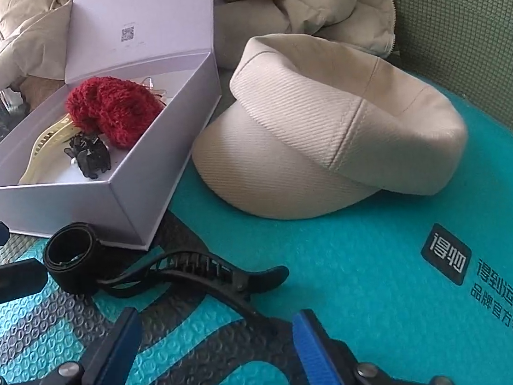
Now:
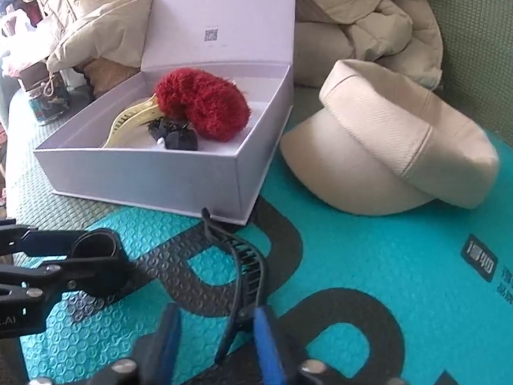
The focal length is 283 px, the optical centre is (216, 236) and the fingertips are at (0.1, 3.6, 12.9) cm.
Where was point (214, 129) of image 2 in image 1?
[124, 139]
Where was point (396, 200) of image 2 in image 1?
[328, 197]
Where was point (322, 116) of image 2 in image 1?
[234, 107]
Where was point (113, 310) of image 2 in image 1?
[30, 353]
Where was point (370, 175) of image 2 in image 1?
[291, 171]
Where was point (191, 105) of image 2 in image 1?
[98, 117]
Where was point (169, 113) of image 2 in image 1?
[83, 127]
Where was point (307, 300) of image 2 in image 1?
[214, 335]
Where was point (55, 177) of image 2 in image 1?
out of view
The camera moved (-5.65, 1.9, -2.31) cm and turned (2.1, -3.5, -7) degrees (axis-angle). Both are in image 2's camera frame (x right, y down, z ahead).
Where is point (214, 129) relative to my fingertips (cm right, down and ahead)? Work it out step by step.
Same point in image 1: (124, 139)
Lens distortion: too large to triangulate
Estimated depth ≈ 26.6 cm
Right of the camera ≈ -0.2 cm
Down from the camera ≈ -10.5 cm
Offset = (right, down, depth) - fingertips = (-0.2, -10.5, 26.6) - (0.1, 3.6, 12.9) = (-0.3, -14.1, 13.7) cm
Would the fingertips close on that exact spot? no
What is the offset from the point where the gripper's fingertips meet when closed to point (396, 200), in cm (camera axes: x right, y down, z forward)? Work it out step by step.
Same point in image 1: (328, 197)
Lens distortion: too large to triangulate
Estimated depth ≈ 18.9 cm
Right of the camera ≈ 14.1 cm
Down from the camera ≈ -2.8 cm
Offset = (right, down, depth) - fingertips = (14.1, -2.8, 18.9) - (0.1, 3.6, 12.9) = (14.0, -6.4, 6.0) cm
Would the fingertips close on that exact spot? no
